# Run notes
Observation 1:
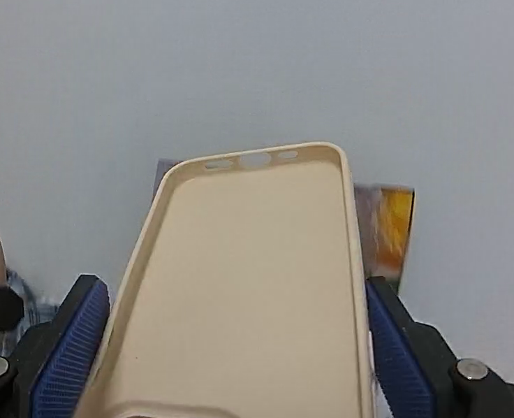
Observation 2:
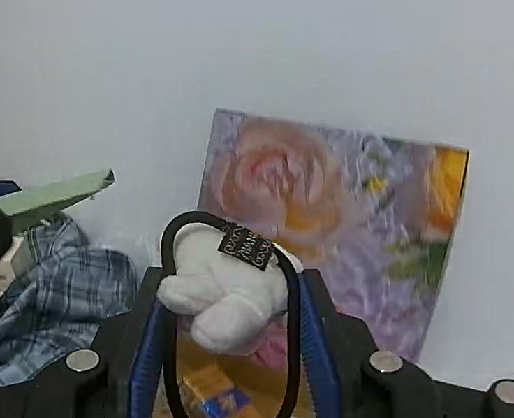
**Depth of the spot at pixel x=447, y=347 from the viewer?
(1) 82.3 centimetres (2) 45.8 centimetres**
(2) 45.8 centimetres

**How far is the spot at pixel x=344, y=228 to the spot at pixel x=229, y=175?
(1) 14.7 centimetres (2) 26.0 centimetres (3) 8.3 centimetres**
(1) 14.7 centimetres

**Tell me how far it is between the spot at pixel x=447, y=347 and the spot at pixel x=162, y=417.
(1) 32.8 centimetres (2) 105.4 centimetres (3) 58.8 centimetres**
(1) 32.8 centimetres

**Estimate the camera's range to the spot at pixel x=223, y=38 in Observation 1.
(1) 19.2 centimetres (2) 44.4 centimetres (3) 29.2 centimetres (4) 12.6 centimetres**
(2) 44.4 centimetres

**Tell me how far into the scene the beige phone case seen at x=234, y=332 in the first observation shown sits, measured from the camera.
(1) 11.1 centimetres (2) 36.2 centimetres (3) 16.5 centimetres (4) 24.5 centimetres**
(1) 11.1 centimetres

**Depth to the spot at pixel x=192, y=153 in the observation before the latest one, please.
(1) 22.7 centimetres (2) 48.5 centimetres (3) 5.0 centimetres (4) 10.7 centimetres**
(2) 48.5 centimetres

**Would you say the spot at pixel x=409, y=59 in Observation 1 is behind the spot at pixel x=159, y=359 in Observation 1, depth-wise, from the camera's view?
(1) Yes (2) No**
(1) Yes

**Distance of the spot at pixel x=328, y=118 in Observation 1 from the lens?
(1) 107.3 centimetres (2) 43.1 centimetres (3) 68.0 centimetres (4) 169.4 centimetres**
(2) 43.1 centimetres

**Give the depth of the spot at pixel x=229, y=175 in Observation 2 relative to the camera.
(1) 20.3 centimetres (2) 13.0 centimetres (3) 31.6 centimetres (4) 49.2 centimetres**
(4) 49.2 centimetres

